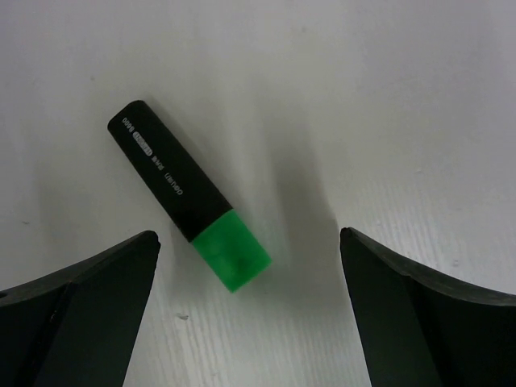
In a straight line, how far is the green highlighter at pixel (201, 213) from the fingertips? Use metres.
The gap is 0.024 metres.
